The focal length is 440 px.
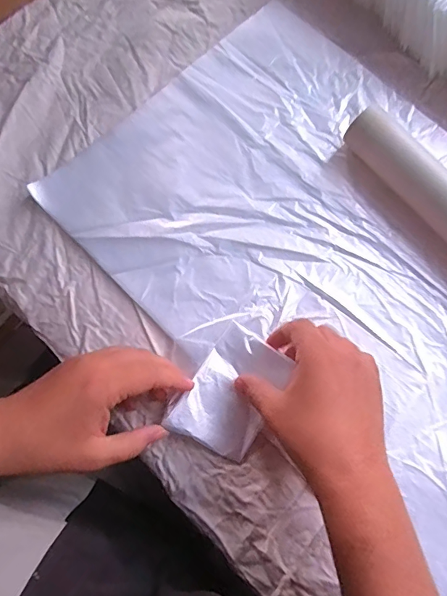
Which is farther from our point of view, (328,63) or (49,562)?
(328,63)

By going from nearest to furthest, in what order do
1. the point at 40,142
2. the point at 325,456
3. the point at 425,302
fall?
the point at 325,456 < the point at 425,302 < the point at 40,142

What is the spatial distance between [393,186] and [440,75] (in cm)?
13.8

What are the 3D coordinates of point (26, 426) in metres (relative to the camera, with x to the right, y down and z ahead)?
(-0.120, 0.078, 0.268)

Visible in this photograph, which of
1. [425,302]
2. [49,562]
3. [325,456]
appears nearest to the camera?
[49,562]

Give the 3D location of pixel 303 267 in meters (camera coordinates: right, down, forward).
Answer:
(0.067, -0.025, 0.367)

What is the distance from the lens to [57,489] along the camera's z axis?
1.170 feet

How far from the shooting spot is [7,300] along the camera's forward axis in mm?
378

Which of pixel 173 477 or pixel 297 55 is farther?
pixel 297 55

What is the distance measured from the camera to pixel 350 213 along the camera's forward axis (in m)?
0.380

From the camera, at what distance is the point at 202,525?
1.068 ft

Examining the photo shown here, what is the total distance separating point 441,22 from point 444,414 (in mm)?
332

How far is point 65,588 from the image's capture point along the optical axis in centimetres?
20.2

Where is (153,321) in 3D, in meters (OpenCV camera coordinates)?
(-0.057, 0.019, 0.356)

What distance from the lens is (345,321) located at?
1.169 ft

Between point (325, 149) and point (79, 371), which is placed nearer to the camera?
point (79, 371)

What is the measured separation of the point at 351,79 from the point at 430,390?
0.954ft

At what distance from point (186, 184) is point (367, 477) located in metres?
0.269

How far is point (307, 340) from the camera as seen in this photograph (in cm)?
29.5

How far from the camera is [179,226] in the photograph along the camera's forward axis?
37.5 cm

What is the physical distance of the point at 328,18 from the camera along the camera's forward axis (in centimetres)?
44.3

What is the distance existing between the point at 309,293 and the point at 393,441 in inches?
5.10

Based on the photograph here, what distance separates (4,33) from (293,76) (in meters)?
0.288
